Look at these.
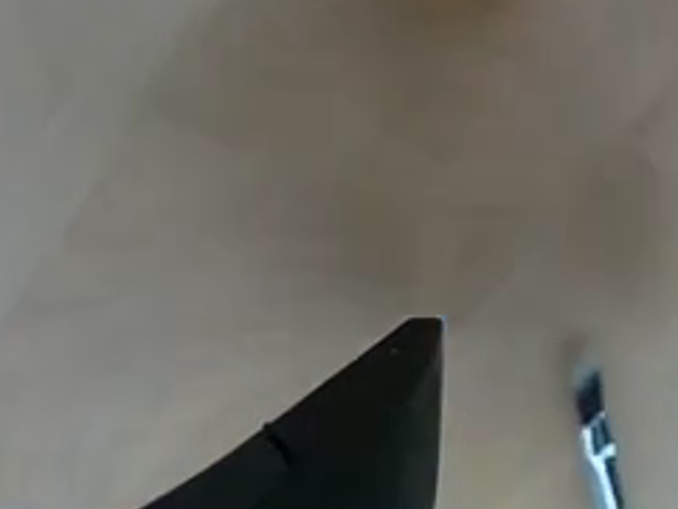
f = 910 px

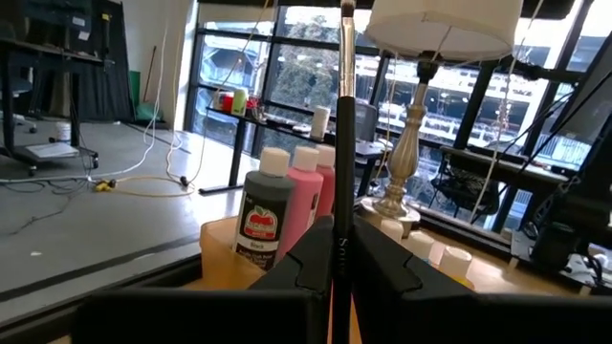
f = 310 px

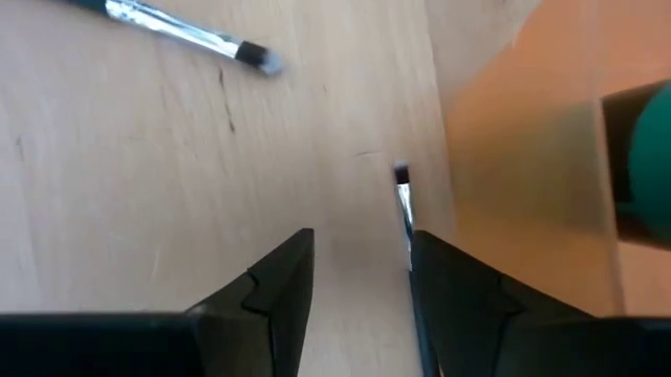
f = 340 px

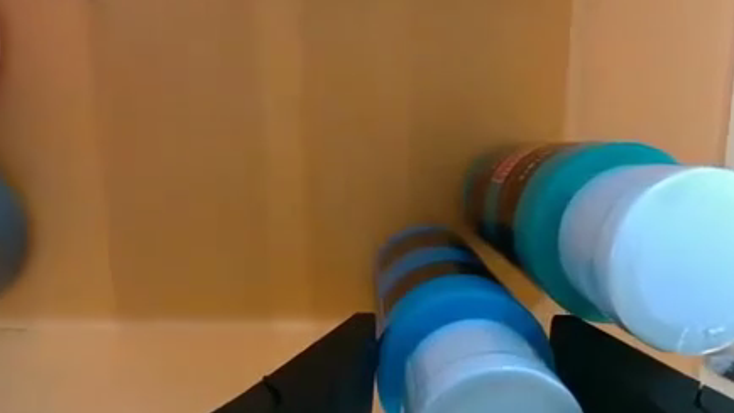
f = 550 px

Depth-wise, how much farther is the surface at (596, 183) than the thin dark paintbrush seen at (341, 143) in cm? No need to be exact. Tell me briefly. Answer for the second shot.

Just about 41 cm.

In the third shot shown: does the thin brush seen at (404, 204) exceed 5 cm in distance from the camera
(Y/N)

Y

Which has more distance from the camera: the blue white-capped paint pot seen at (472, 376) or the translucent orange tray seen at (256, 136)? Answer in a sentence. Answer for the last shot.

The translucent orange tray lies farther out.

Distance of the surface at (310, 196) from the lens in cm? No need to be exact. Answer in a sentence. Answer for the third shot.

It's 10 cm away.

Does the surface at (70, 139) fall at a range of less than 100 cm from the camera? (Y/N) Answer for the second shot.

N

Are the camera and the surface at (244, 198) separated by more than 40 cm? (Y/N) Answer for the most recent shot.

N

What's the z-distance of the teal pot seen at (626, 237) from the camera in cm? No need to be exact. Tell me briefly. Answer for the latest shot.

Estimated at 7 cm.

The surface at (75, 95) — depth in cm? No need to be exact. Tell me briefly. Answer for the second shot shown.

Looks like 270 cm.

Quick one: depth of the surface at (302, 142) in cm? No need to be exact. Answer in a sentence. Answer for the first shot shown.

Its depth is about 10 cm.

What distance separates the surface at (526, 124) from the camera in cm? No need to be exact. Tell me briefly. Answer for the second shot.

Roughly 289 cm.

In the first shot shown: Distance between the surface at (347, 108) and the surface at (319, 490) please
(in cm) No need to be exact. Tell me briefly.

About 5 cm, straight-line.

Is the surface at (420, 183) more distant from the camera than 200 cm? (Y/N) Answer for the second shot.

Y

